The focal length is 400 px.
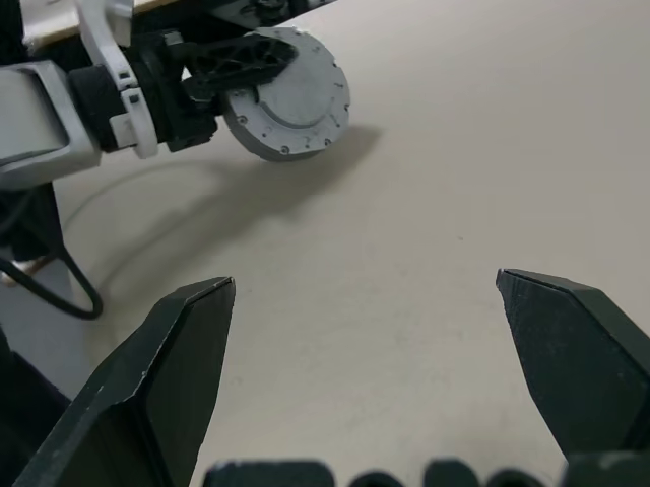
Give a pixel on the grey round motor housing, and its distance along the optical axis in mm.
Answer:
(289, 101), 243 mm

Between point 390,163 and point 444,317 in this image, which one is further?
point 390,163

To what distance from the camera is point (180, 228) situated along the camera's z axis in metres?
0.28

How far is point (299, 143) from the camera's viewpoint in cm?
24.9

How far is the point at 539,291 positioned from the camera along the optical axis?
8.4 centimetres

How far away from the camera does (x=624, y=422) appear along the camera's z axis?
0.203ft

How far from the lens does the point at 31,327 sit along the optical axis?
237 millimetres

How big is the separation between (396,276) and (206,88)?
14.4 centimetres

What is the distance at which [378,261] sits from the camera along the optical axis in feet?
0.73

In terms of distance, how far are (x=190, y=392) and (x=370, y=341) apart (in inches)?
5.04

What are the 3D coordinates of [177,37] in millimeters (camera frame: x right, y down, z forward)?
(-78, -113, 215)

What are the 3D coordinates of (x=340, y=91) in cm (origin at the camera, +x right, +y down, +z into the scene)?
(1.4, -10.2, 26.7)

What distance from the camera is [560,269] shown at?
19.6 centimetres

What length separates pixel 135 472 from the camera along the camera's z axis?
0.198 feet

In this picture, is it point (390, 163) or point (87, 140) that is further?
point (390, 163)

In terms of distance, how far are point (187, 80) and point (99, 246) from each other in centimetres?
14.0

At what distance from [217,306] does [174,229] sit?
8.02 inches
